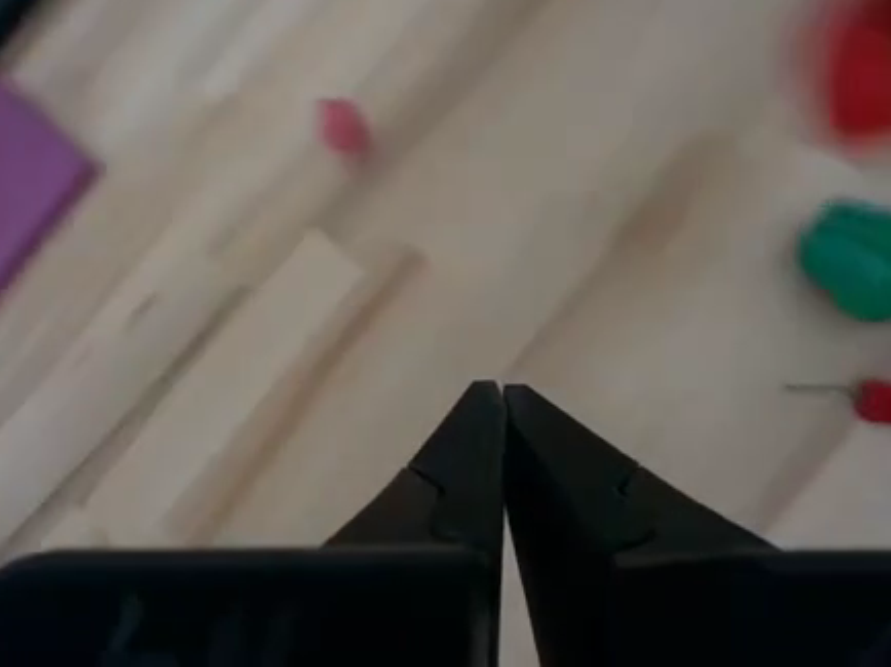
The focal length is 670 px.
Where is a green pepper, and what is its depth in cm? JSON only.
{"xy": [871, 249], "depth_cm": 27.7}
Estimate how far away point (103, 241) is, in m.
0.390
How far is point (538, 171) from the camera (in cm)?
34.9
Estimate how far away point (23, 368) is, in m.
0.385
